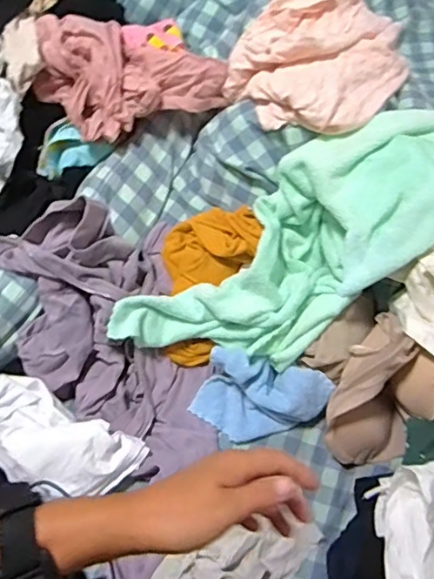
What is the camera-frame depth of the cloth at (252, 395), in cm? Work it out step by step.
Edge pixels: (200, 386), (318, 418)
Actual size across the line of sight ≈ 19.8 cm
Apparent size = √((318 − 200)² + (418 − 386)²) = 122 px
Focal length ≈ 530 px
Distance = focal length × actual size / apparent size = 530 × 19.8 / 122 = 86.0 cm
